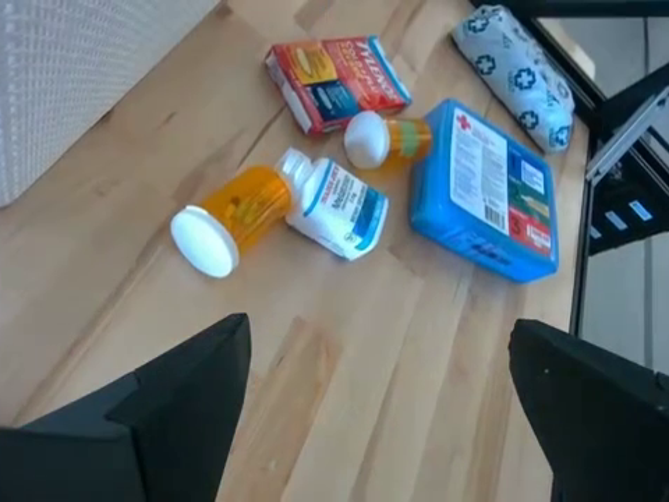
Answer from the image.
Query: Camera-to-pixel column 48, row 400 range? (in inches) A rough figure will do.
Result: 9 in
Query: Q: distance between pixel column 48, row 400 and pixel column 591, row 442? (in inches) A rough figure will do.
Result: 10 in
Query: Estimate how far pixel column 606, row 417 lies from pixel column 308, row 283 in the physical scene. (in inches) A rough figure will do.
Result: 10 in
